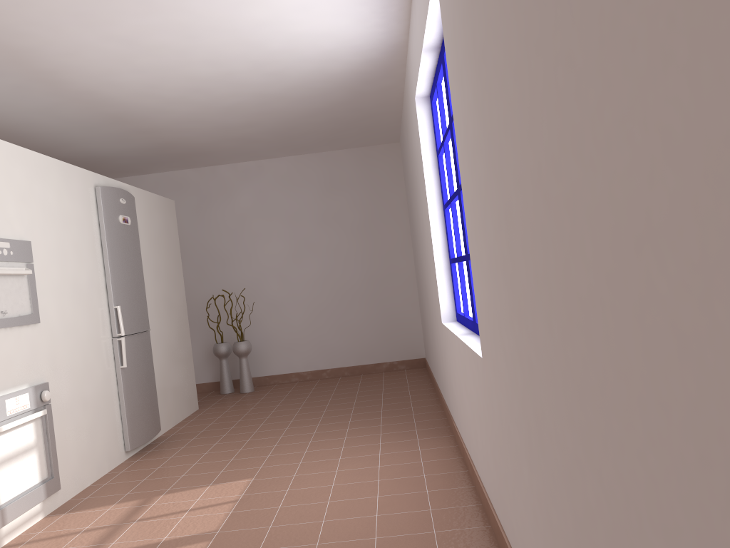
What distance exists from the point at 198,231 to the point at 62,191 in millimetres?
3168

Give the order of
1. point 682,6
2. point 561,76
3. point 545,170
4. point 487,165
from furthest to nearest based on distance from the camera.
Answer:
1. point 487,165
2. point 545,170
3. point 561,76
4. point 682,6

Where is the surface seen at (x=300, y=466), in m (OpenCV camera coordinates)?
(-0.38, 1.12, 3.70)

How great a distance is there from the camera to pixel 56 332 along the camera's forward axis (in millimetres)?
3656

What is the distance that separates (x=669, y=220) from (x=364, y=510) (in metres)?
2.50

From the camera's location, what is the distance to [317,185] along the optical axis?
703cm

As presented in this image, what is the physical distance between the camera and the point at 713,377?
61 cm

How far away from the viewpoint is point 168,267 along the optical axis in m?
5.66

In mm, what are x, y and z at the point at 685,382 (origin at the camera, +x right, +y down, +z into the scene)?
(342, 116, 674)

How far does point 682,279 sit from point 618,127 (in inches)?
8.7

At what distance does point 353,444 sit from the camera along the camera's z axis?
4035mm

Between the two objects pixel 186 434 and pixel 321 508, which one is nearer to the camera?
pixel 321 508

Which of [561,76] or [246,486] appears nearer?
[561,76]

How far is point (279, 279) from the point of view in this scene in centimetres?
705

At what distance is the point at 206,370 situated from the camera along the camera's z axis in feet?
23.2

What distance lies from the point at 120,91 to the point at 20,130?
1178 millimetres

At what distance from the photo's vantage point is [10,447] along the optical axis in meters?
3.09

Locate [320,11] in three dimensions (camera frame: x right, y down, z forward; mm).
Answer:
(-240, -1409, 3401)

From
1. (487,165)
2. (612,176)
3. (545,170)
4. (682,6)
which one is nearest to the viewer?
(682,6)

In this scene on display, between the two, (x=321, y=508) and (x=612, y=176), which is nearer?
(x=612, y=176)

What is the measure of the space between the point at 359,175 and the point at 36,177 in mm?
3885

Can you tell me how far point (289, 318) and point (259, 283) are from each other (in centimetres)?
51

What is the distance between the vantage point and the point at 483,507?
2.73m
